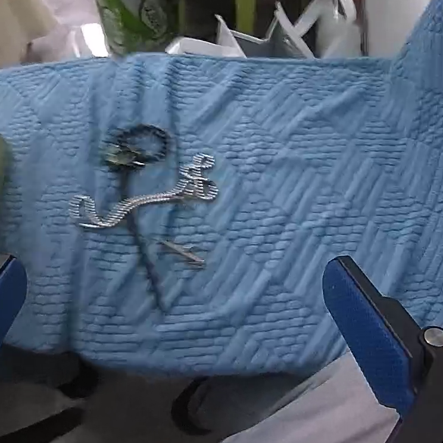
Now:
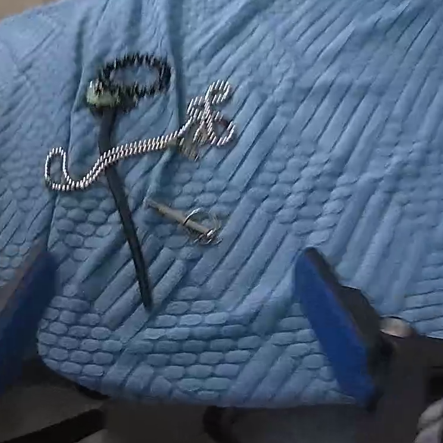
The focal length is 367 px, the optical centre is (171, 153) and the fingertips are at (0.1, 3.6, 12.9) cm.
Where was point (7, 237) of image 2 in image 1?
[44, 262]
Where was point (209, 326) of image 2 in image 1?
[202, 321]
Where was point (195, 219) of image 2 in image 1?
[190, 251]
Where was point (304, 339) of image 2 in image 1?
[263, 329]
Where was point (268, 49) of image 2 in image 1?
[242, 127]
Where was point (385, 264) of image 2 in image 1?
[314, 283]
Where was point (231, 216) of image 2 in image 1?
[214, 249]
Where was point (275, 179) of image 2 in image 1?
[244, 225]
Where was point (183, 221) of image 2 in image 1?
[181, 253]
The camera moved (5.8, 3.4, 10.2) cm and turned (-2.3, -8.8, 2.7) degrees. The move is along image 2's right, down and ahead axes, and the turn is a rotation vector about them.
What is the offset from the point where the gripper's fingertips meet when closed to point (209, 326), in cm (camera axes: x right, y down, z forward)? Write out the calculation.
Match in image 1: (202, 321)
Lens distortion: large, but it has little effect on this depth
Corrected for the turn = (202, 321) rotated by (2.3, 8.8, -2.7) degrees = (267, 305)
Disparity in x = 267 - 209 = 58 px
Pixels from centre = 267 - 171 = 96 px
Depth = (focal length × move right - pixels from centre × move ahead) / disparity = (367 × 5.8 - 96 × 10.2) / 58 = (2128.6 - 979.2) / 58 = 1149.4 / 58 = 19.8 cm
Right of the camera ≈ 2.3 cm
Down from the camera ≈ 10.2 cm
Offset = (right, down, depth) - fingertips = (2.3, 10.2, 19.8) - (0.1, 3.6, 12.9) = (2.2, 6.6, 6.9) cm
Between the fingers? no
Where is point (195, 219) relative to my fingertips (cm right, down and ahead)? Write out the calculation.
Match in image 1: (190, 251)
Lens distortion: small
Corrected for the turn = (190, 251) rotated by (2.3, 8.8, -2.7) degrees = (251, 235)
Disparity in x = 251 - 195 = 56 px
Pixels from centre = 251 - 171 = 80 px
Depth = (focal length × move right - pixels from centre × move ahead) / disparity = (367 × 5.8 - 80 × 10.2) / 56 = (2128.6 - 816) / 56 = 1312.6 / 56 = 23.4 cm
Right of the camera = (x - centre x) × depth / focal length = (195 - 171) × 23.4 / 367 = 1.5 cm
Down from the camera = (y - centre y) × depth / focal length = (219 - 153) × 23.4 / 367 = 4.2 cm
Offset = (right, down, depth) - fingertips = (1.5, 4.2, 23.4) - (0.1, 3.6, 12.9) = (1.4, 0.6, 10.5) cm
Between the fingers? no
